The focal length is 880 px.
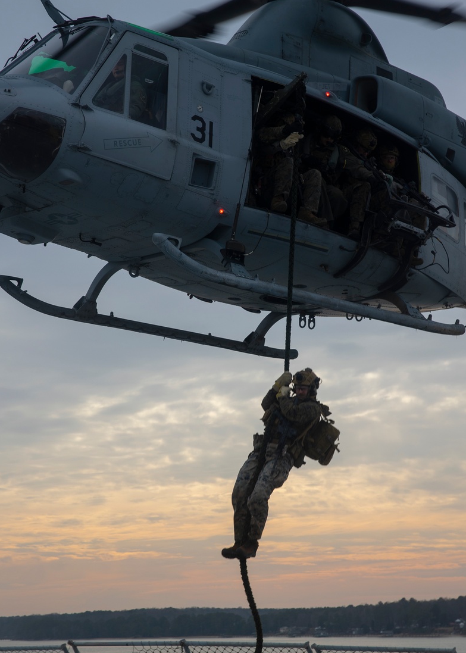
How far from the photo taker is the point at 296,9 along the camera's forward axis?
44.4 ft

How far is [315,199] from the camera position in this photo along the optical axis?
12015 mm

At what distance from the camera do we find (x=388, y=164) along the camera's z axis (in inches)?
526

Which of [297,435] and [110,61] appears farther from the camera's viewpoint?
[110,61]

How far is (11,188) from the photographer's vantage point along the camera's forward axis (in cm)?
1034

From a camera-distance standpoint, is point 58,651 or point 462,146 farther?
point 462,146

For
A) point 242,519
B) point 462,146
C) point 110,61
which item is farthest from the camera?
point 462,146

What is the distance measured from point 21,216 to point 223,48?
3920 mm

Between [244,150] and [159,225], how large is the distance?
61.5 inches

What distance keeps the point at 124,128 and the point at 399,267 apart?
4.89 meters

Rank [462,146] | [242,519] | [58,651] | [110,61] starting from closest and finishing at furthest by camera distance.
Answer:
1. [242,519]
2. [110,61]
3. [58,651]
4. [462,146]

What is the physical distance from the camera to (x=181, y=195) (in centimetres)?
1101

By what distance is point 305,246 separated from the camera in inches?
474

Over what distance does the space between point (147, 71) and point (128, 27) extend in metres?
0.59

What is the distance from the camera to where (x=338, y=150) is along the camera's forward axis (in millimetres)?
12732

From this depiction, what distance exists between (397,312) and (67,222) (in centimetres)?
581

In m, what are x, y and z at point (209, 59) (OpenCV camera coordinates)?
(-0.31, -3.52, 11.64)

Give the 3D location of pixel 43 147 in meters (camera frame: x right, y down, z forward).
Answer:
(-2.14, -2.02, 10.01)

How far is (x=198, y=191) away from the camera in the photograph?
11.2 meters

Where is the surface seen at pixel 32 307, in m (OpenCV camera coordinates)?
(-2.90, -0.27, 12.73)

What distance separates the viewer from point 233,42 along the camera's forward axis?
45.5ft

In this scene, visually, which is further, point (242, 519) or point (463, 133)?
point (463, 133)

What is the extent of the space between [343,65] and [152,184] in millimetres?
4700
